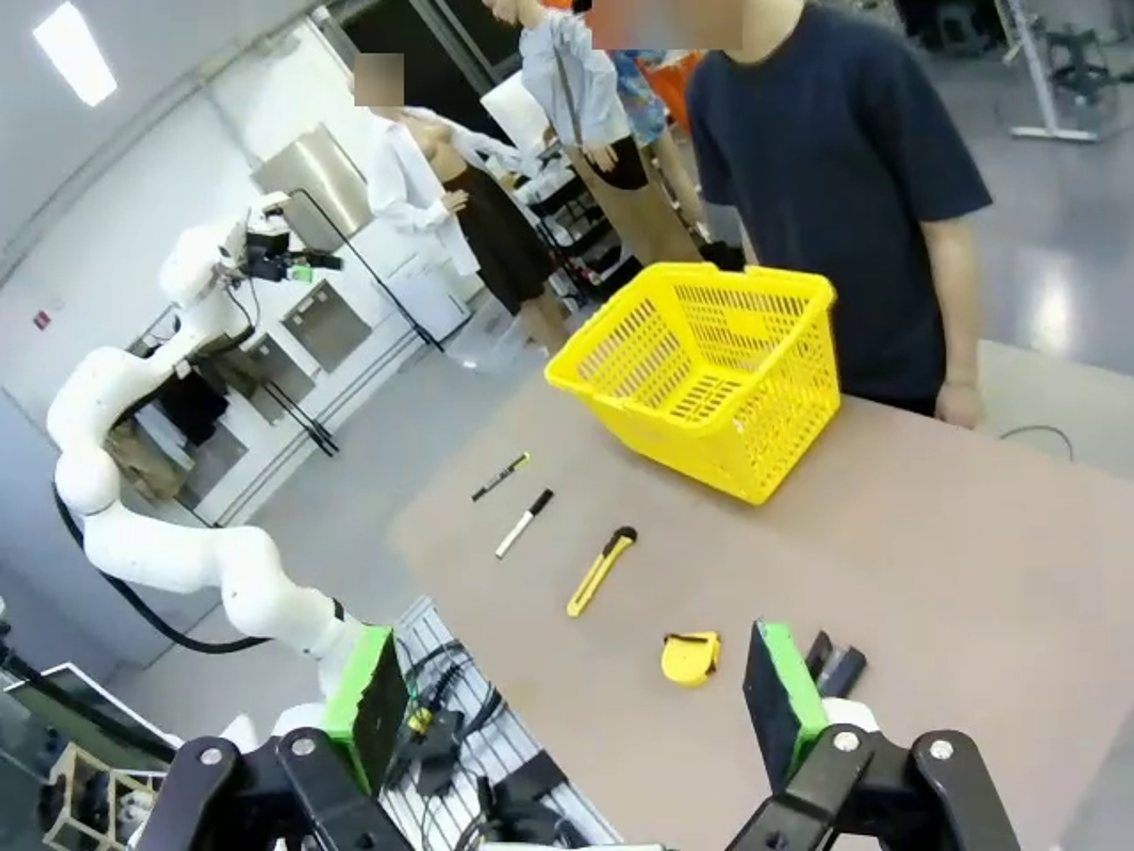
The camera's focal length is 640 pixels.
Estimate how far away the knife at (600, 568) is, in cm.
85.9
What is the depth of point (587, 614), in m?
0.811
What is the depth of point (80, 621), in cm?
324.6
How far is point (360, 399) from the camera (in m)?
4.546
